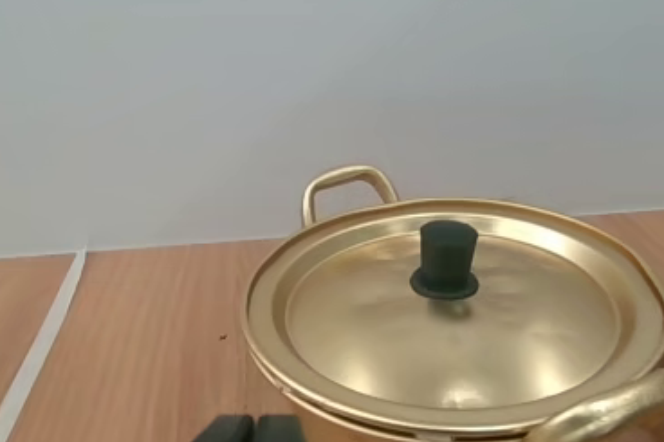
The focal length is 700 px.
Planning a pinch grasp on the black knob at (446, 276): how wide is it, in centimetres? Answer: Somewhere near 2.0 cm.
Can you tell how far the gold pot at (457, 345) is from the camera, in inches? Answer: The depth is 10.0 in.
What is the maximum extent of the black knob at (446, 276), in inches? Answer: Looks like 1.2 in.
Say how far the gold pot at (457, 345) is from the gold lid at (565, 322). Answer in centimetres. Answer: Estimated: 4.6 cm.
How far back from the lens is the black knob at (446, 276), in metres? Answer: About 0.274 m.
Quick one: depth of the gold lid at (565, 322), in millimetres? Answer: Approximately 265 mm.
